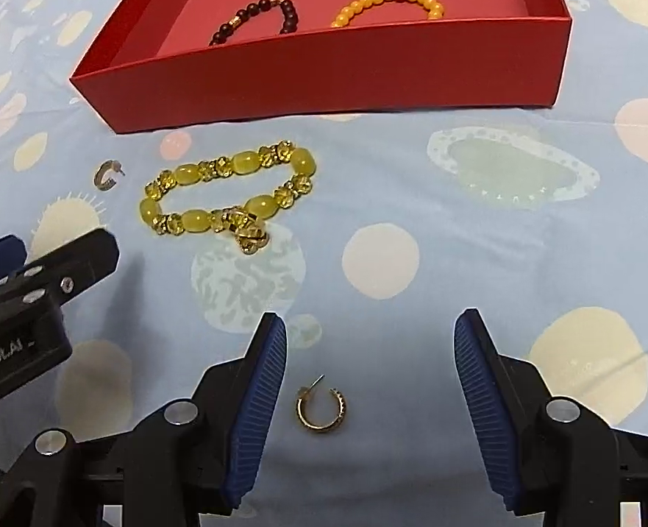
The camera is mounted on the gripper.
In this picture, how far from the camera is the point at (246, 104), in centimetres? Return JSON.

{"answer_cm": 21}

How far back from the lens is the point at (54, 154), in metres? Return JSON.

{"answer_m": 0.26}

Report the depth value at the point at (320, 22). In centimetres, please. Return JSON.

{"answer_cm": 24}

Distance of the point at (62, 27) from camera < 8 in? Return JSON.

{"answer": false}

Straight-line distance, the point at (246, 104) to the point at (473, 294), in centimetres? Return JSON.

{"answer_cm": 14}

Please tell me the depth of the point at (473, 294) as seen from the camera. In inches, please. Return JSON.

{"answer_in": 6}

